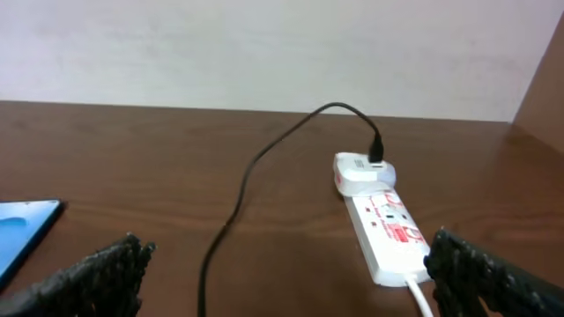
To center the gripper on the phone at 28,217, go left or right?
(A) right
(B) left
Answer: (B) left
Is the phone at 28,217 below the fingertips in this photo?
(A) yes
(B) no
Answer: (B) no
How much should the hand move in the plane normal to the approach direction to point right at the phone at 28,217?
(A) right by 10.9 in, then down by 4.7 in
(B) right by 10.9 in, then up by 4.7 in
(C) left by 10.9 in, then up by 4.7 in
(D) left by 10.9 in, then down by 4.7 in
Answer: (D) left by 10.9 in, then down by 4.7 in
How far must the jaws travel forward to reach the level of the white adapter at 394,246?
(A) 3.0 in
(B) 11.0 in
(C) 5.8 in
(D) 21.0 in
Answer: (C) 5.8 in
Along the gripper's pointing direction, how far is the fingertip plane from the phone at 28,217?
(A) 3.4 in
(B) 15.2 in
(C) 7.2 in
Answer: (C) 7.2 in
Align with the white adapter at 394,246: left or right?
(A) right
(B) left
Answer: (A) right
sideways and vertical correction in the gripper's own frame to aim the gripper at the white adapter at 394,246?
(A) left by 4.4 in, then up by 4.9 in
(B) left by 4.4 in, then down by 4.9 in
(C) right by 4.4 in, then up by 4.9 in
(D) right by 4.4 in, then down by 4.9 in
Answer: (D) right by 4.4 in, then down by 4.9 in
